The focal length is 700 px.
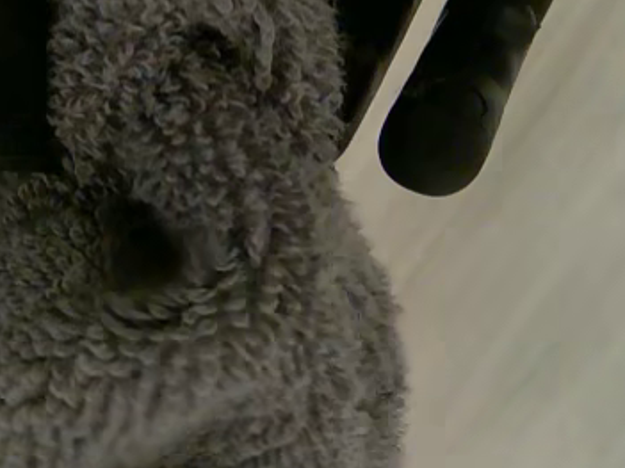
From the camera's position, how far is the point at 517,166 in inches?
24.04

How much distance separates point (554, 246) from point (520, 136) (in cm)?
9.5

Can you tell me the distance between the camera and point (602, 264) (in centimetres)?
58.2

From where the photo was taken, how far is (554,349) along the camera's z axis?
58.8 centimetres

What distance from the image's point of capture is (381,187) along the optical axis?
0.652m

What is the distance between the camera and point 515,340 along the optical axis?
0.599 meters

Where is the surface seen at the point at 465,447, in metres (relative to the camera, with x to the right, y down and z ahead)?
(0.122, 0.174, 0.605)

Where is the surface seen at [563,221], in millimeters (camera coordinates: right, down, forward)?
(198, -11, 594)

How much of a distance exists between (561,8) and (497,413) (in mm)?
339

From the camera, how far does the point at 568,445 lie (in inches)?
22.79

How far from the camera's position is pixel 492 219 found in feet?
2.017

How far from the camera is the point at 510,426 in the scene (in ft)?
1.953

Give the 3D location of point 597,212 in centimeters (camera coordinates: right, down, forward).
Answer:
(22.1, -1.8, 58.6)

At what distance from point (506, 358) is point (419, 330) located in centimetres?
7.3

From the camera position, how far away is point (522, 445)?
0.590m

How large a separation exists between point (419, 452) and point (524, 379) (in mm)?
107

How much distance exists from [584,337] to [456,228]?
0.128m

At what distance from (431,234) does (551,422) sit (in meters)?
0.174
